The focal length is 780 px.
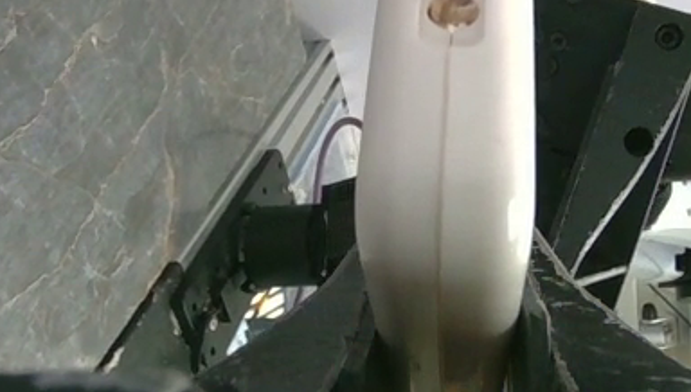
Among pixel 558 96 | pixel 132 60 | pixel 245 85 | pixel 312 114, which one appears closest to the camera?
pixel 558 96

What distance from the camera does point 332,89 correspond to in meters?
0.85

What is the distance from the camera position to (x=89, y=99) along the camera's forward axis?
462 millimetres

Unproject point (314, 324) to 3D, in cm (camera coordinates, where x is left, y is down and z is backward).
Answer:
(0.3, 1.5, -9.3)

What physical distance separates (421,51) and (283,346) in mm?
35

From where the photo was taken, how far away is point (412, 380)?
9.1 centimetres

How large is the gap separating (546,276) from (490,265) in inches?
1.49

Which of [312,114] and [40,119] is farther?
[312,114]

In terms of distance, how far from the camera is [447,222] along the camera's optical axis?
7.0cm

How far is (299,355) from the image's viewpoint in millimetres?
83

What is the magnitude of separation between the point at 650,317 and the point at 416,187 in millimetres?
1095

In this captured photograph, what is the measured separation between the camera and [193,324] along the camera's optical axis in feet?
1.79

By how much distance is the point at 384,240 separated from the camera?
7.3 centimetres

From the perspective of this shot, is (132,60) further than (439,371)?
Yes

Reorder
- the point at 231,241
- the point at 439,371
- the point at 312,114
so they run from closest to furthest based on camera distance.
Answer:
the point at 439,371 < the point at 231,241 < the point at 312,114

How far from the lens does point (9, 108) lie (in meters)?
0.41

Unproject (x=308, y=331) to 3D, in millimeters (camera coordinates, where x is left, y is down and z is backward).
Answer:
(4, 15, -91)

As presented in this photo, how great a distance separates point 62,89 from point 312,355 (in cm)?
39.7

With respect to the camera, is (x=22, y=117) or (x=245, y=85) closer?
(x=22, y=117)

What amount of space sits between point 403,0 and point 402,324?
0.03m

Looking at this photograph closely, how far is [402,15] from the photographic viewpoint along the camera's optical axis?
0.08 metres

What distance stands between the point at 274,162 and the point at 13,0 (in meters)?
0.30

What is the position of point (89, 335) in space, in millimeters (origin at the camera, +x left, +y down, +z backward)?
(137, 75, -457)
